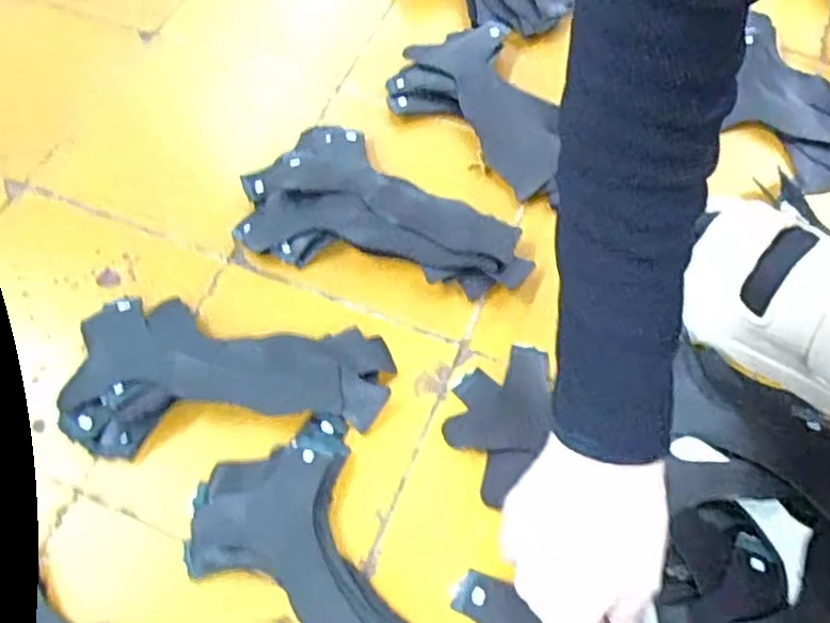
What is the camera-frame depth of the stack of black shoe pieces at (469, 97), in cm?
63.6
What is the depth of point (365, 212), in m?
0.575
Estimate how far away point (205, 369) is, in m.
0.508
